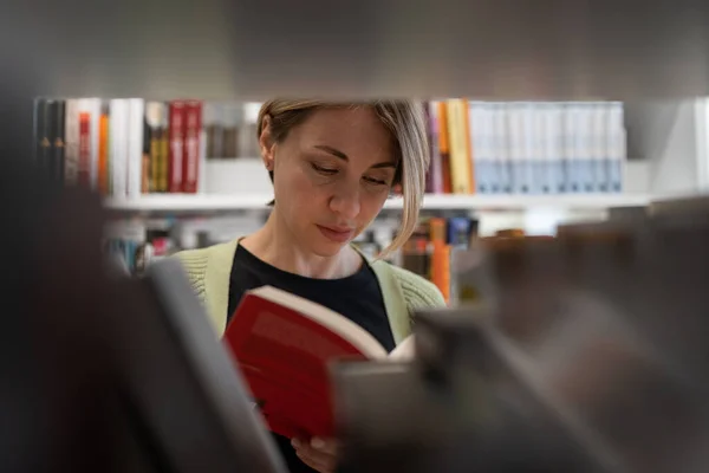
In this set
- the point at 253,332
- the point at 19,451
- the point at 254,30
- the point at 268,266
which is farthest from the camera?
the point at 268,266

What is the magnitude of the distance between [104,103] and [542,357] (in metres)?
2.05

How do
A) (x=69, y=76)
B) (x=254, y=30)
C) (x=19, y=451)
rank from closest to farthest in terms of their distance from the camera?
1. (x=19, y=451)
2. (x=254, y=30)
3. (x=69, y=76)

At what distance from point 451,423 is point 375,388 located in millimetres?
36

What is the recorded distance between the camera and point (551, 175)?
2.12 meters

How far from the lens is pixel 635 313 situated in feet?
0.94

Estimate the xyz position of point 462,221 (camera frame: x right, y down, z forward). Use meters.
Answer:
(0.38, -0.05, 2.14)

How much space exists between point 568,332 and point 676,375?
0.05 m

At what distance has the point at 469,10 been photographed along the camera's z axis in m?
0.31

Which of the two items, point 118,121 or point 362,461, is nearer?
point 362,461

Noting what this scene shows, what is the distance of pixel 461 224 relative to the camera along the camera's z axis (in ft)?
7.00

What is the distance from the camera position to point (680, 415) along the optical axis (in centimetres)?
28

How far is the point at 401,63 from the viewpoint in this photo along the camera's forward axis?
1.26ft

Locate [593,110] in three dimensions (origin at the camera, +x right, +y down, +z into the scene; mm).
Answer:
(836, -440, 2146)

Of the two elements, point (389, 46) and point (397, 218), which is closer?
point (389, 46)

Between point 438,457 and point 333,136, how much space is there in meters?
0.89

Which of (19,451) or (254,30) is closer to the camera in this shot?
(19,451)

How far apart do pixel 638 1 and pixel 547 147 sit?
1.92 metres

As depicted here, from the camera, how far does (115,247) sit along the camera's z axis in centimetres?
24

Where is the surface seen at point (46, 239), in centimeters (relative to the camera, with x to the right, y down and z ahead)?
(-12, 0, 23)

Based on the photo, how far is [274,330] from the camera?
0.55m

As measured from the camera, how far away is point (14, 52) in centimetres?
29

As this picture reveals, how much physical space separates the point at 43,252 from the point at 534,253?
0.21m
